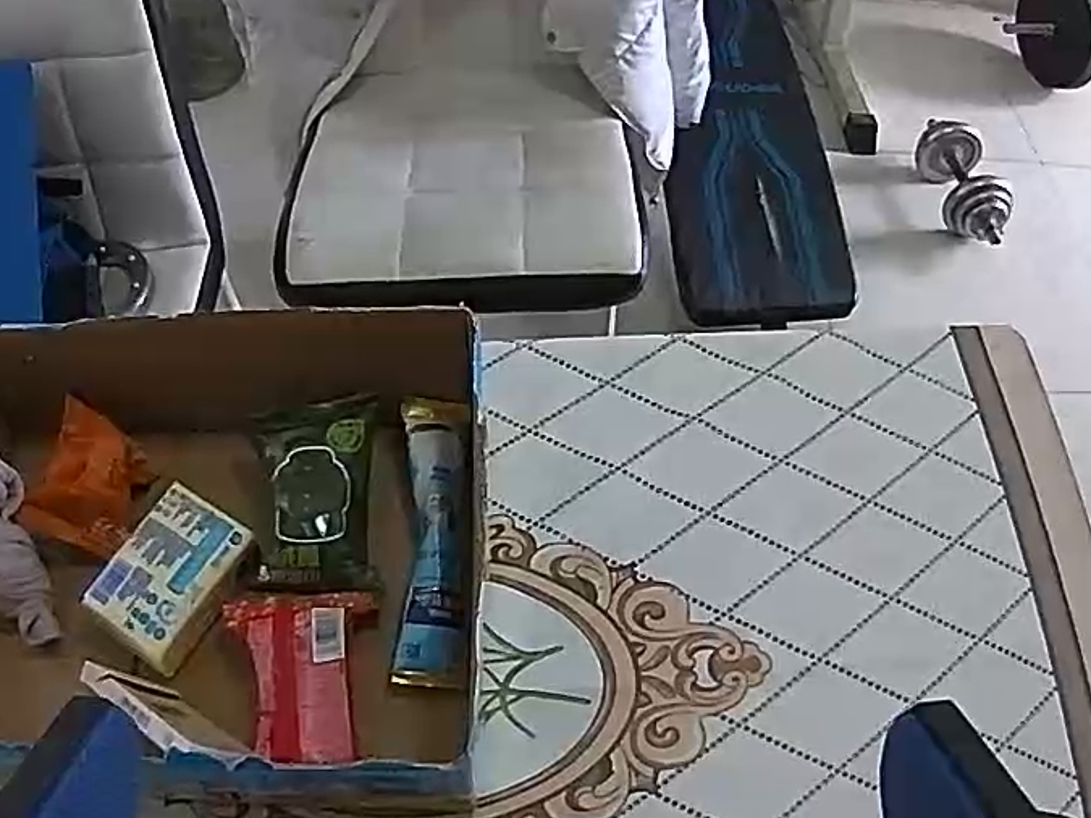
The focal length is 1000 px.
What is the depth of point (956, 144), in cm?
173.0
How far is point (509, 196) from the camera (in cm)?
118.4
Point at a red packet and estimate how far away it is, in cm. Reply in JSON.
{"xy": [296, 674], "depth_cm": 51.0}
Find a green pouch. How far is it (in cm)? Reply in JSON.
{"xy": [319, 495], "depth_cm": 55.2}
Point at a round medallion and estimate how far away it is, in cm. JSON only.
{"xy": [598, 713], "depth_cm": 53.9}
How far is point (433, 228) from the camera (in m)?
1.159
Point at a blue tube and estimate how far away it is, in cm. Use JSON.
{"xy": [437, 539], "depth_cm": 55.8}
